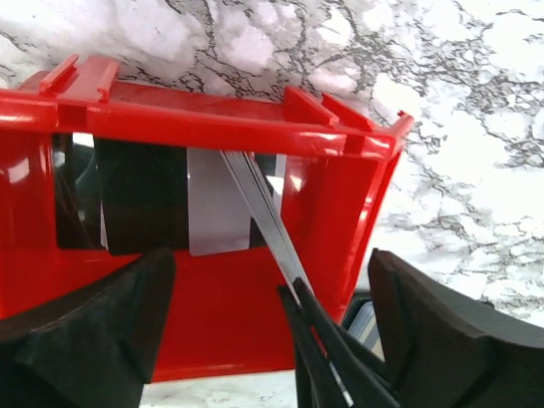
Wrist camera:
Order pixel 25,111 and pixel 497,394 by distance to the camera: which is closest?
Of pixel 25,111 and pixel 497,394, the lower depth value goes to pixel 497,394.

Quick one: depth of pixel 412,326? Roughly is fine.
The scene depth at pixel 412,326 is 4 inches.

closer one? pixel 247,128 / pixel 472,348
In the depth comparison of pixel 247,128 and pixel 472,348, the closer one is pixel 472,348.

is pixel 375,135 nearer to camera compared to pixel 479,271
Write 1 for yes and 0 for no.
1

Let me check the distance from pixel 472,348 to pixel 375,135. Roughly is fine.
Between pixel 472,348 and pixel 375,135, the distance is 3 inches.

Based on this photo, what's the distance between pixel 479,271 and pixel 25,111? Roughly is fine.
The distance from pixel 479,271 to pixel 25,111 is 13 inches.

